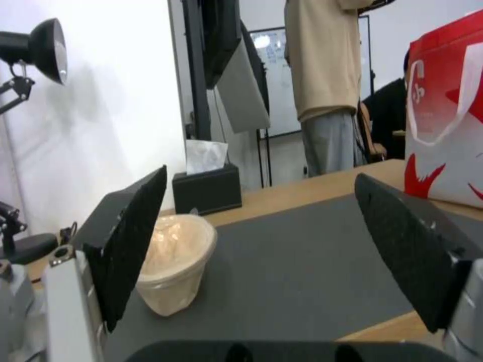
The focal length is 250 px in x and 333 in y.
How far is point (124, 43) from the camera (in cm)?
79.9
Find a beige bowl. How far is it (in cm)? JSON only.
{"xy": [183, 240], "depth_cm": 45.5}
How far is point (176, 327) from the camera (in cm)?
33.2
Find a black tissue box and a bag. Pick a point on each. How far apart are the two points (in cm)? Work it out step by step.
Black tissue box: pixel (212, 191), depth: about 72.8 cm
Bag: pixel (445, 87), depth: about 45.7 cm
Offset across the image: about 49.7 cm
Depth offset = 72.8 - 45.7 = 27.1 cm
Straight-line distance = sqrt(offset across the image^2 + depth offset^2) = sqrt(49.7^2 + 27.1^2) = 56.6 cm
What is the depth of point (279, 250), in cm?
47.2
